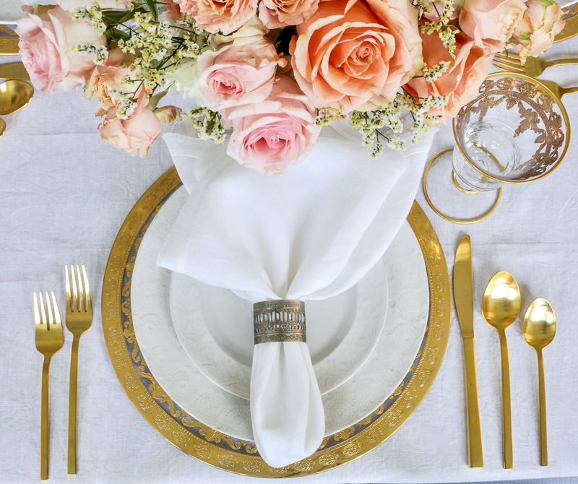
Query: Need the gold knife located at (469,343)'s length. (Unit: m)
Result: 0.224
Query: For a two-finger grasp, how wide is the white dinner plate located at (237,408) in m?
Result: 0.266
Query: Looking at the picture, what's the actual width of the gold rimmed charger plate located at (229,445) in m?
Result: 0.309
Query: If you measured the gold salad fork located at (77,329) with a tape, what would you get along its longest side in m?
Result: 0.199
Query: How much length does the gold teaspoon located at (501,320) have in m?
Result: 0.191
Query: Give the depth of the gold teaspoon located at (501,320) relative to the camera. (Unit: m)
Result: 0.630
